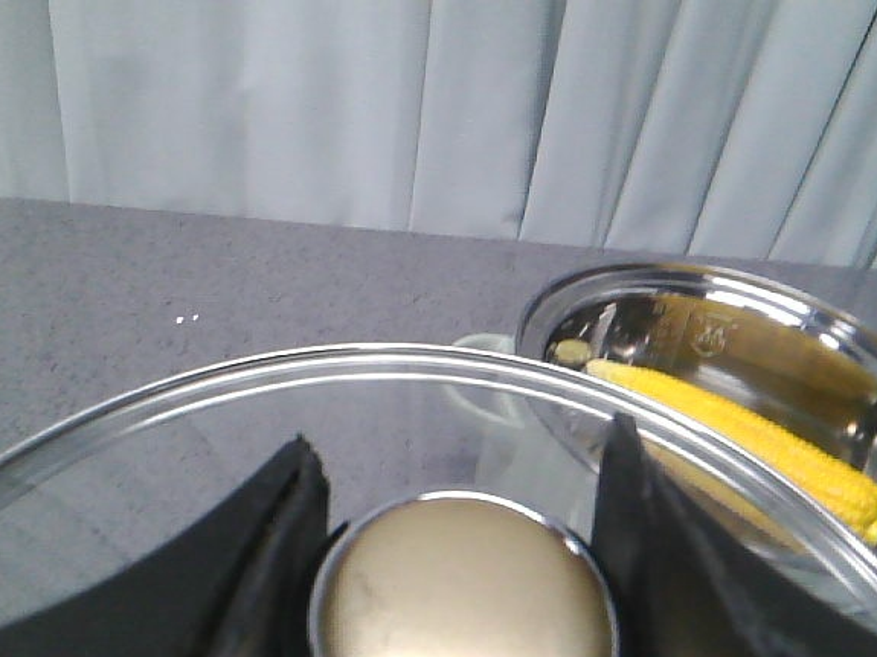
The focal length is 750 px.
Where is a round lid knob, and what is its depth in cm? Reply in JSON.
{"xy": [453, 601], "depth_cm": 9.5}
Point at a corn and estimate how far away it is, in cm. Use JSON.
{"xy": [847, 491], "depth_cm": 38.7}
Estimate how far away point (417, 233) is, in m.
0.769
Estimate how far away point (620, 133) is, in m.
0.726
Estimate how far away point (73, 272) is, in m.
0.621
